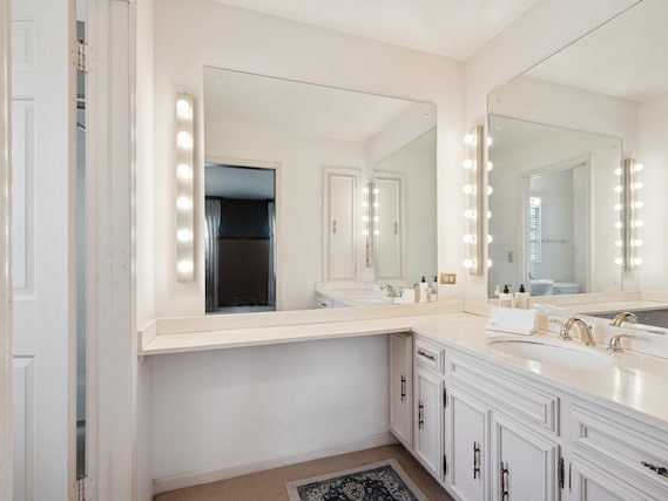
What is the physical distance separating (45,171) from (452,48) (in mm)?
2382

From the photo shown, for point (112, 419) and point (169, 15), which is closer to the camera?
point (112, 419)

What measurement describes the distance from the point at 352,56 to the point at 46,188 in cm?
176

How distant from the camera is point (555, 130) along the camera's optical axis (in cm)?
186

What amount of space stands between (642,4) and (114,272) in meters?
2.46

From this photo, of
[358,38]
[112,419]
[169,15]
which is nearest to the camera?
[112,419]

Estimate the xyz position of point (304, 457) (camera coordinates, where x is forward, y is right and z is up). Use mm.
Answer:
(2074, -171, -1223)

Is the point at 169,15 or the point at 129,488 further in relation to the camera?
the point at 169,15

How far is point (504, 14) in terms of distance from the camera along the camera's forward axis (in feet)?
6.54

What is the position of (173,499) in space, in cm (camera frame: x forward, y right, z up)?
(179, -81, -126)

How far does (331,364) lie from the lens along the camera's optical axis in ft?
7.00

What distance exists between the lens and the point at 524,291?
6.65 ft

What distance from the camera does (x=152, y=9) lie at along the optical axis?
1779 millimetres

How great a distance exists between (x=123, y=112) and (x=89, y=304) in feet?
2.59

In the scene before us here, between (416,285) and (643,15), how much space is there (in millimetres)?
1721

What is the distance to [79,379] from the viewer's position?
1.57 meters

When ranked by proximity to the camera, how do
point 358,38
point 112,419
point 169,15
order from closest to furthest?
point 112,419
point 169,15
point 358,38

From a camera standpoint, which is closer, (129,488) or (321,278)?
(129,488)

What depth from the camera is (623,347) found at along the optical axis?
57.6 inches

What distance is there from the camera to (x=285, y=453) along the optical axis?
204 centimetres

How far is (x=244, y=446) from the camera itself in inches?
77.7

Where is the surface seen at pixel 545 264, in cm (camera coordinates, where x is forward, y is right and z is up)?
(193, 119, -8)

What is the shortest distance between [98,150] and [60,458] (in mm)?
1252
